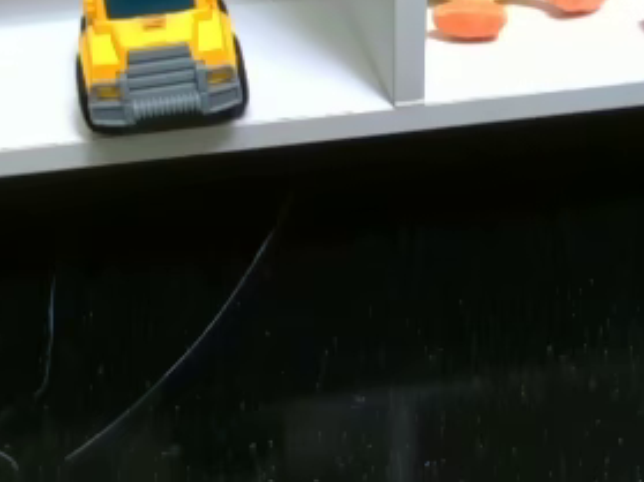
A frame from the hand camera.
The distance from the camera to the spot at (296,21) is 15 inches.
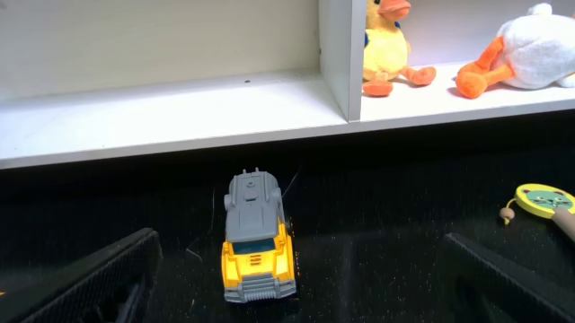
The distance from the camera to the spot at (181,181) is 16 inches.
